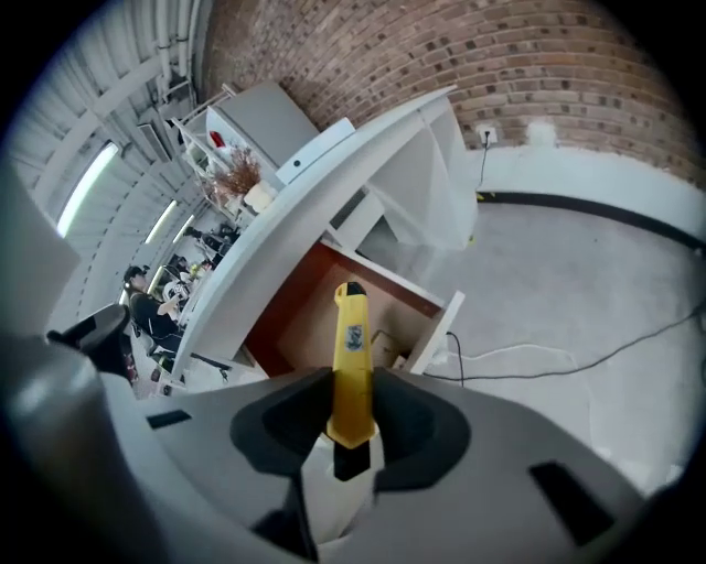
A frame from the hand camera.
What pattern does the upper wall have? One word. Brick
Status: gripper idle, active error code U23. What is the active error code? U23
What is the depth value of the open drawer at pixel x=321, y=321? 40.9 centimetres.
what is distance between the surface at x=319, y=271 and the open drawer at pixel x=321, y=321 12.7 centimetres.
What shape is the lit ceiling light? A long, thin strip
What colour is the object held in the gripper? The object held in the gripper is yellow.
